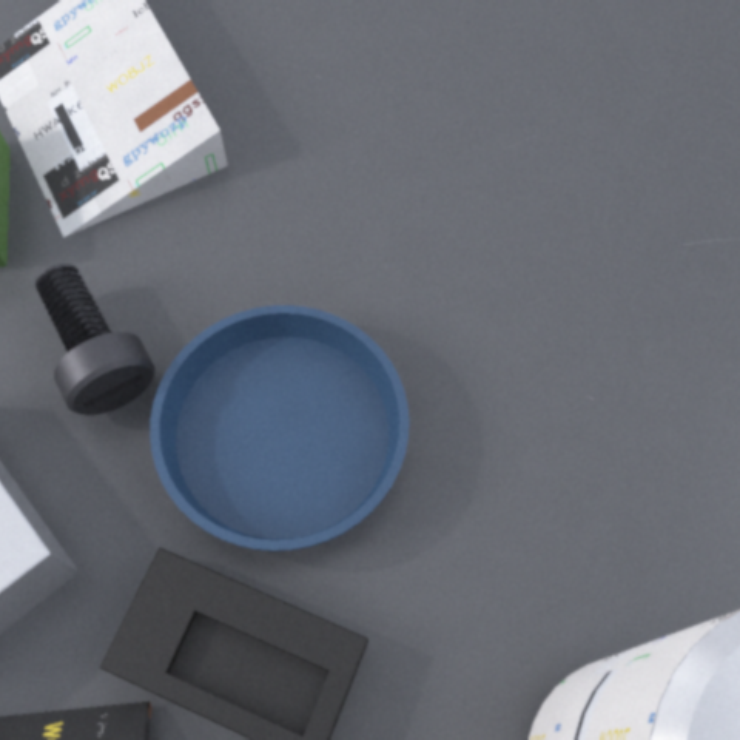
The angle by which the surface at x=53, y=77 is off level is 17 degrees.
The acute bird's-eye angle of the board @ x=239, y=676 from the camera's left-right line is 22 degrees.
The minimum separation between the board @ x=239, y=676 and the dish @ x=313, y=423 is 0.4 inches.
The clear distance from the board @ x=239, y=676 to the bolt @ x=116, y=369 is 2.1 inches.
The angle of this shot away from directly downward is 23 degrees.
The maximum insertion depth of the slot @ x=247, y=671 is 0.2 inches.
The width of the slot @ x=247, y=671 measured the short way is 0.7 inches.
